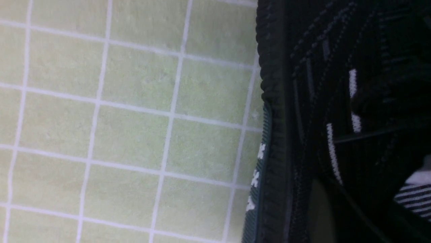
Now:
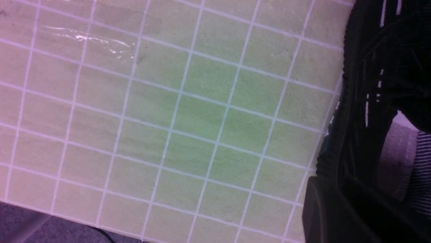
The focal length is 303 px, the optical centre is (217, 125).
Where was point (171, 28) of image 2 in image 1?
out of view
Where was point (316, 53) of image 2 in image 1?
[207, 74]
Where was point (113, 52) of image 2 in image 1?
out of view
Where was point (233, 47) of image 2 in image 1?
[85, 77]
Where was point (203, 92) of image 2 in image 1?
[48, 147]
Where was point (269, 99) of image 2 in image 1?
[148, 146]
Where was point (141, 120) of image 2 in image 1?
out of view
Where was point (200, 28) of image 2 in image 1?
[34, 54]
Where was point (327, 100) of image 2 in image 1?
[235, 138]
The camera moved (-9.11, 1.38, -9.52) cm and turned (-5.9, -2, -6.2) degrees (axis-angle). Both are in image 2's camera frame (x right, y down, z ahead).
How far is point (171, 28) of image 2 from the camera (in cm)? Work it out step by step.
Same point in image 1: out of view, so can't triangulate
Estimated depth ≈ 29.4 cm
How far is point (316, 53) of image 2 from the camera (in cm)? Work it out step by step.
Same point in image 1: (207, 74)
Lens distortion: small
Corrected for the turn = (207, 74) rotated by (5.9, 2, 6.2) degrees = (225, 41)
Shift in x = 225 - 316 = -91 px
Pixels from centre = 225 - 217 = 8 px
Depth = (focal length * move right - pixels from centre * move ahead) / shift = (303 * (-9.11) - 8 * (-9.52)) / (-91) = (-2760.33 - (-76.16)) / (-91) = -2684.17 / (-91) = 29.5 cm
